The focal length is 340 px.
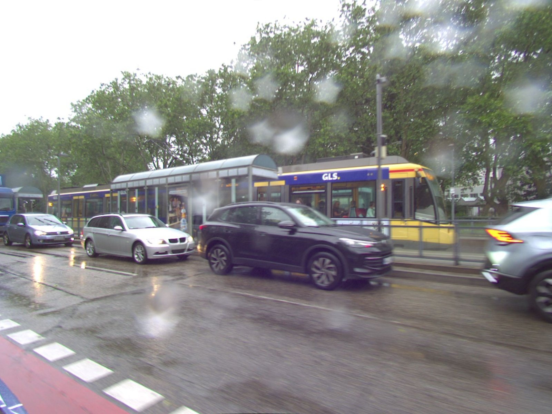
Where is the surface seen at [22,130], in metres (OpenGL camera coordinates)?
(-51.05, 14.90, -66.92)

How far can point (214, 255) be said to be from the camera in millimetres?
7944

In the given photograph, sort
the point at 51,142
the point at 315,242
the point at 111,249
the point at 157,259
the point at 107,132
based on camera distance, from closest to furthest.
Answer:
the point at 315,242 < the point at 157,259 < the point at 111,249 < the point at 107,132 < the point at 51,142

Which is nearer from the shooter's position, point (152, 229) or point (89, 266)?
point (152, 229)

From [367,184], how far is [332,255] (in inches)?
330

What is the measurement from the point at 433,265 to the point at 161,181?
10.1m

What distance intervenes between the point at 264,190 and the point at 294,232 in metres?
7.41

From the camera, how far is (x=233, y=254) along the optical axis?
7575mm

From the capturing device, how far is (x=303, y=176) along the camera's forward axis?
1309 cm

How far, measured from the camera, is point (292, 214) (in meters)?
6.97

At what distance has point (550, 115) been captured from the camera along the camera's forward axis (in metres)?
21.9

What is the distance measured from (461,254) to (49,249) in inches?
583

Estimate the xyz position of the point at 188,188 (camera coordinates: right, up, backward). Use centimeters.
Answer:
(-320, 65, -1252)

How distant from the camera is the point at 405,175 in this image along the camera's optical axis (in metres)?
11.2

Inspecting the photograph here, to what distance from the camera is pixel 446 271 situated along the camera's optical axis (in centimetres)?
759

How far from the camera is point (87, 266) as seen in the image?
1106 cm

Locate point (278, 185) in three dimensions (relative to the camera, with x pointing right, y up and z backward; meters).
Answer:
(0.09, 0.85, -13.74)

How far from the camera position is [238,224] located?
7751 mm

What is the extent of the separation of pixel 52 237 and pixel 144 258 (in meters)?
7.35

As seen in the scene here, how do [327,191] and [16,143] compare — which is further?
[16,143]

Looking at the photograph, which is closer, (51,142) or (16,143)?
(51,142)

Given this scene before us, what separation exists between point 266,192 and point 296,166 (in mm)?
1631

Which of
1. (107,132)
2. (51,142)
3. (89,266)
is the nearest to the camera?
(89,266)
